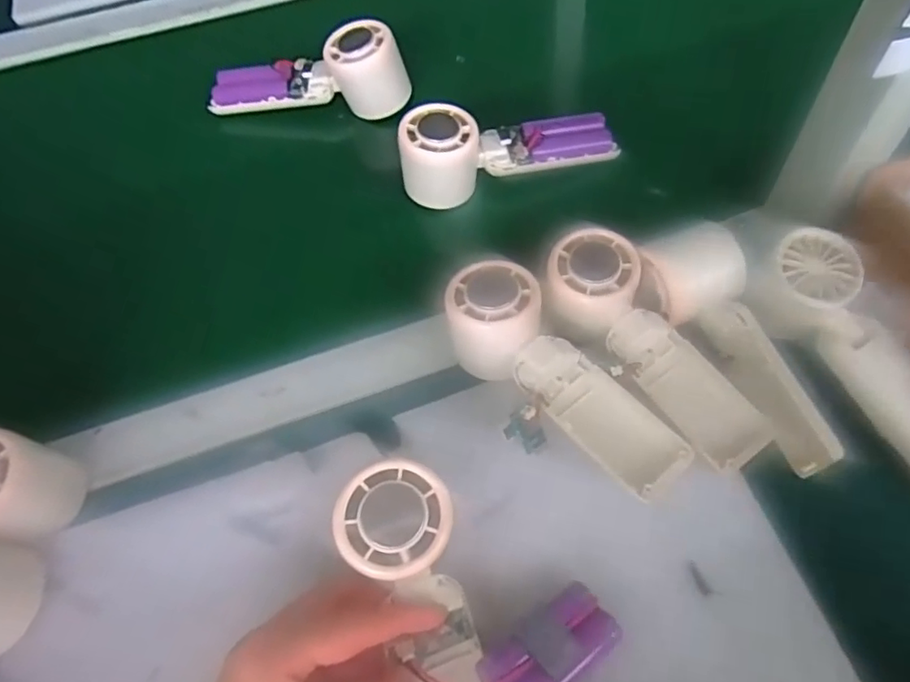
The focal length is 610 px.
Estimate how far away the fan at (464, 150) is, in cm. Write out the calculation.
Opposite edges: (402, 178), (604, 116)
True size ≈ 15.6 cm
Size in pixels = √((604 - 402)² + (178 - 116)²) = 211 px
Depth = focal length · true size / size in pixels = 610 · 15.6 / 211 = 45.1 cm
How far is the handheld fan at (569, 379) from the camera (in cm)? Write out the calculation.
Opposite edges: (456, 273), (659, 495)
True size ≈ 17.6 cm
Size in pixels = √((659 - 456)² + (495 - 273)²) = 301 px
Depth = focal length · true size / size in pixels = 610 · 17.6 / 301 = 35.7 cm
